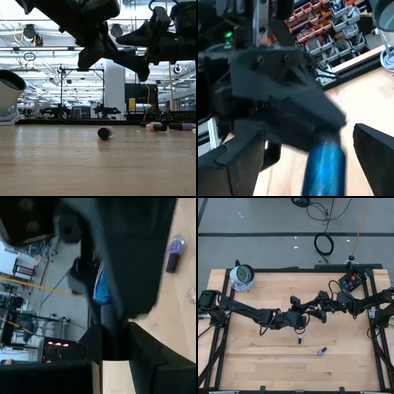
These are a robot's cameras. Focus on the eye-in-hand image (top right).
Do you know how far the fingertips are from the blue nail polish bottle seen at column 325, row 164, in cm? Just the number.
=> 3.0
